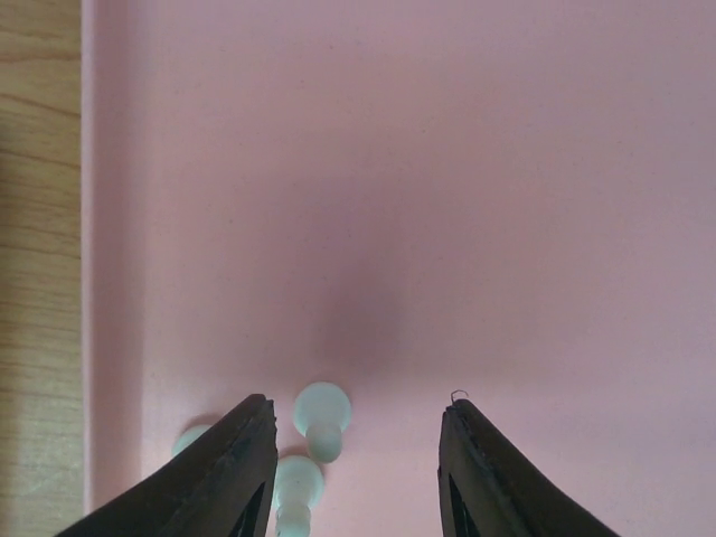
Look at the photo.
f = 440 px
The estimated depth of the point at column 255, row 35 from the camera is 10.8 cm.
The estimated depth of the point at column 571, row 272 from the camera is 12.5 cm.
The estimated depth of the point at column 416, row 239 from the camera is 11.9 cm.
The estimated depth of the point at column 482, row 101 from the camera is 11.6 cm.
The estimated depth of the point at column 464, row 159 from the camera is 11.8 cm.
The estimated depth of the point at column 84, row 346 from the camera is 10.1 cm.
